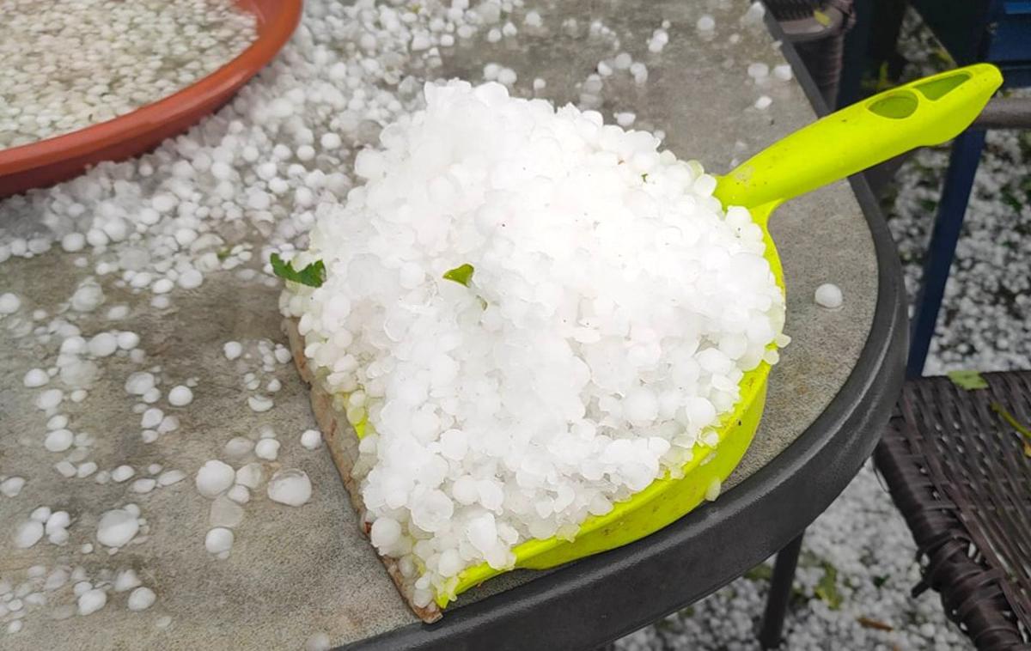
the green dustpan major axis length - 30.8 cm
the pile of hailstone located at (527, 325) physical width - 17.8 cm
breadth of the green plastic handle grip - 2.6 cm
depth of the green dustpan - 61.2 cm
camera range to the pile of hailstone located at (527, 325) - 53.1 cm
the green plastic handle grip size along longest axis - 12.6 cm
